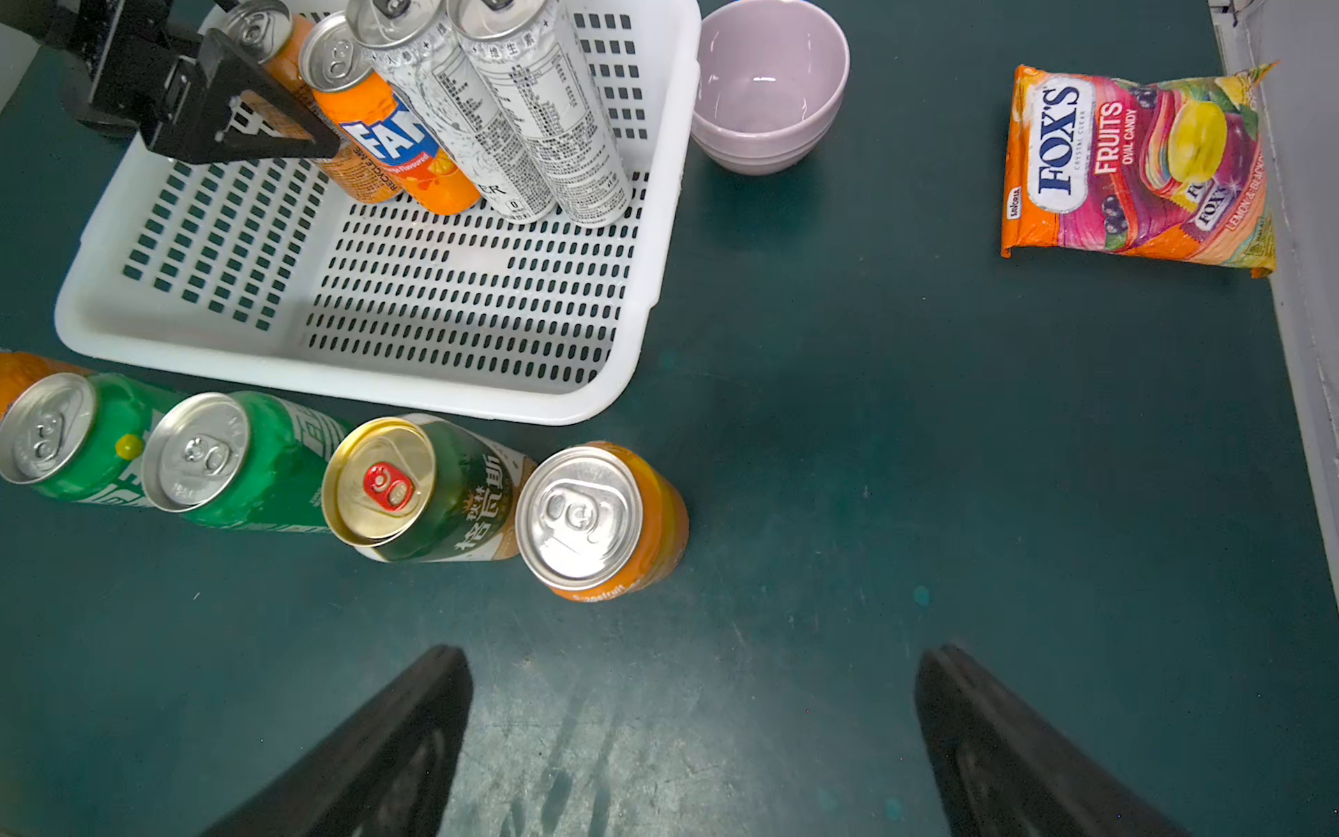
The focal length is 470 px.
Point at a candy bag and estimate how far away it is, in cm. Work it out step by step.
Pixel: (1137, 164)
Edge pixels: (1138, 84), (1138, 255)
Size in pixels = 255 − 84 = 171 px
Real size ≈ 10.9 cm
Depth = focal length × real size / size in pixels = 470 × 10.9 / 171 = 30.0 cm
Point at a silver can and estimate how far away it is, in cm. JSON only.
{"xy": [518, 36], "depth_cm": 22.9}
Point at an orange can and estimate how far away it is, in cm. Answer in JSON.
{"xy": [356, 97], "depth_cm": 28.0}
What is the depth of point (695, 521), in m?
0.307
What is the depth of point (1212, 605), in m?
0.265
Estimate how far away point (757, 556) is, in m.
0.297
